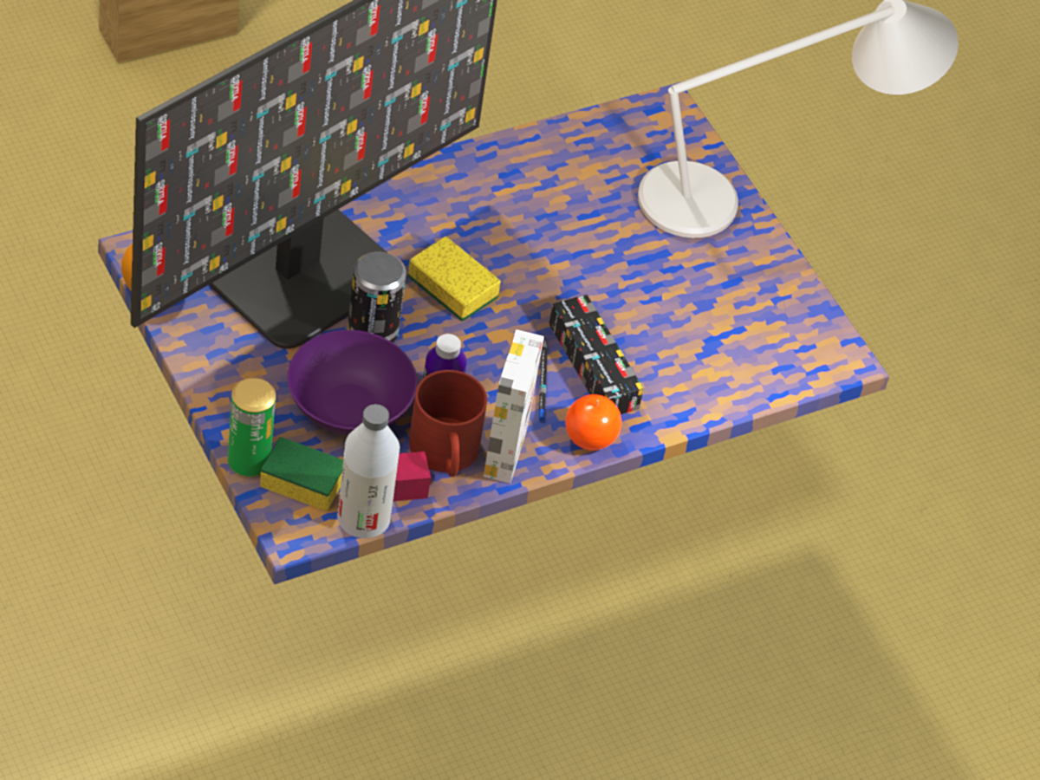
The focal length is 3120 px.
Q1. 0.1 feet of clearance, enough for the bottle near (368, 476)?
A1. No

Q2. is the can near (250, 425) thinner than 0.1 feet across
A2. No

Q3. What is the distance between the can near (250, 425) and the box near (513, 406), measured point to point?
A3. roughly 1 foot

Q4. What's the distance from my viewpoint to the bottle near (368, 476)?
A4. I'd estimate 12 feet.

